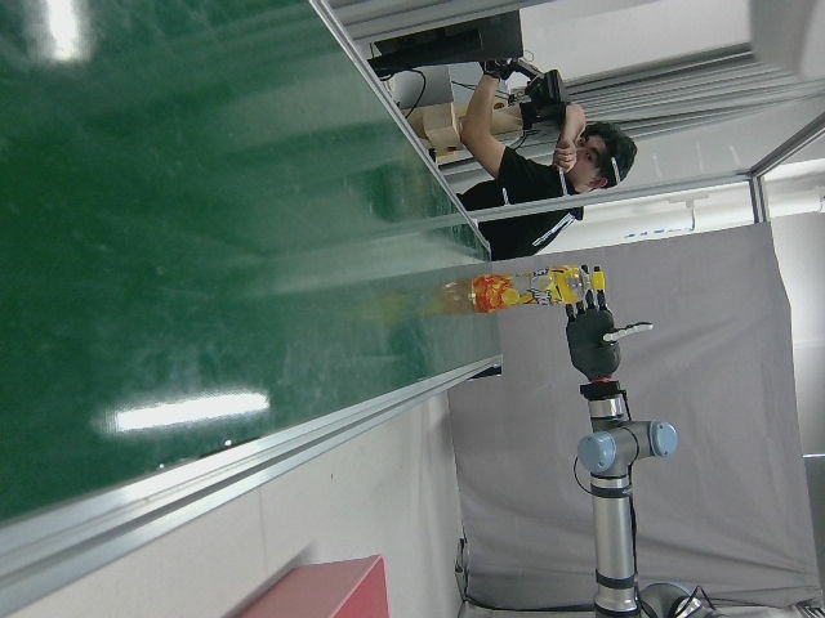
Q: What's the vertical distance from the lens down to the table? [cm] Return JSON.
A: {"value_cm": 11.5}
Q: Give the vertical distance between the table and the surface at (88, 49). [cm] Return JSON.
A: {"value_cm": 0.0}
